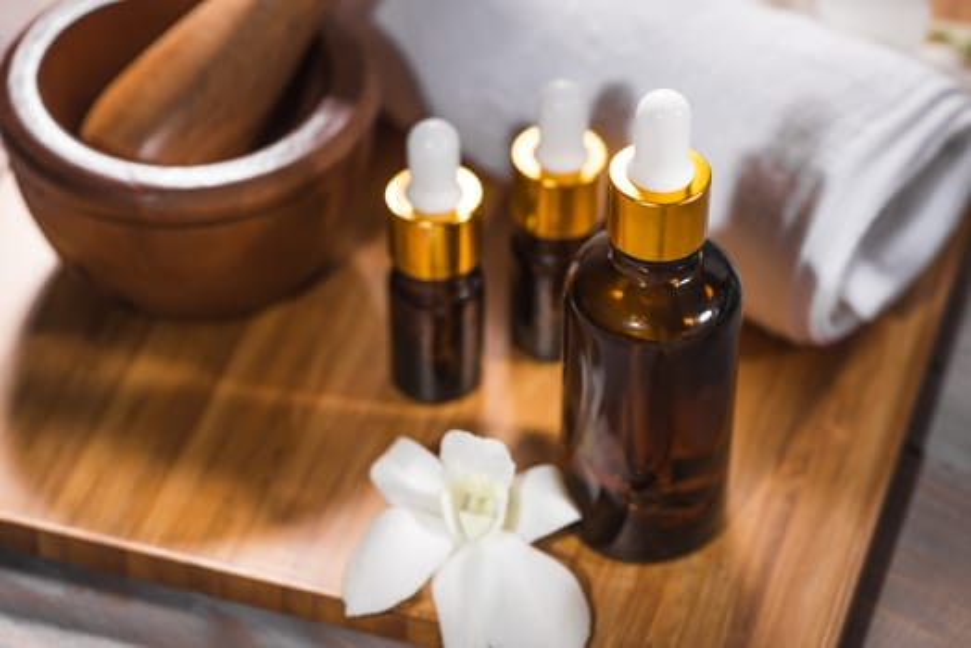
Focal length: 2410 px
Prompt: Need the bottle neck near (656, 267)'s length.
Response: 19mm

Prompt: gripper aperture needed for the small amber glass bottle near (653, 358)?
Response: 36mm

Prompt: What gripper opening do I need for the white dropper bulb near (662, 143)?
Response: 11mm

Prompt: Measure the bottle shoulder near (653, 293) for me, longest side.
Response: 37mm

